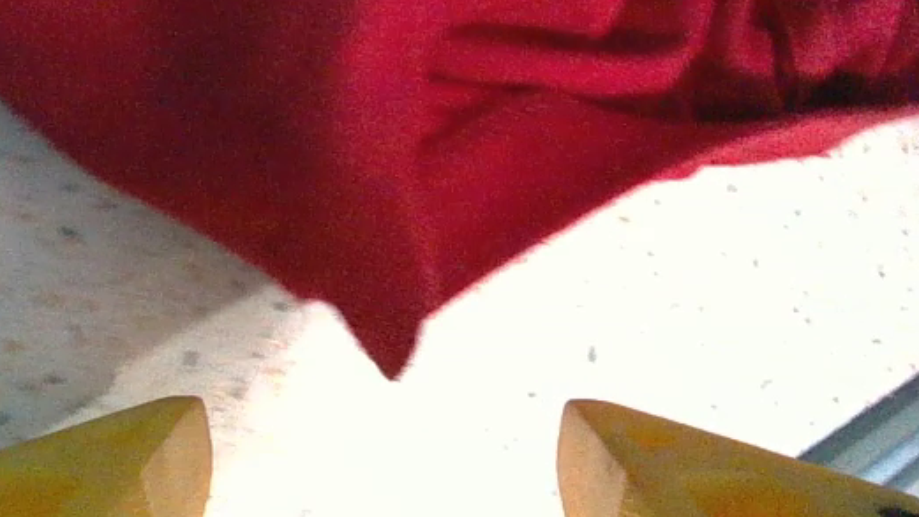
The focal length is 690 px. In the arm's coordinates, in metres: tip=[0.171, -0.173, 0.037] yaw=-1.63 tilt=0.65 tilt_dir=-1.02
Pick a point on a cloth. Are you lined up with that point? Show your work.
Cloth: pixel (374, 18)
Where the gripper would land if lowered vertically: (297, 370)
Offset right in the image ~ -0.004 m
Offset up in the image ~ 0.055 m
Image right, in the arm's axes = (cos(yaw), sin(yaw)) = (cos(-1.63), sin(-1.63)) = (-0.059, -0.998)
Image up, in the arm's axes = (-sin(yaw), cos(yaw)) = (0.998, -0.059)
Move = offset right * image right + offset up * image up = -0.004 * (-0.059, -0.998) + 0.055 * (0.998, -0.059) = (0.055, 0.001) m
Target = tip + move = (0.171, -0.173) + (0.055, 0.001) = (0.226, -0.172) m
Length of the move = sqrt(0.055**2 + 0.001**2) = 0.055 m
Lined up (within 0.02 m)? 0.055 >= 0.02, so no
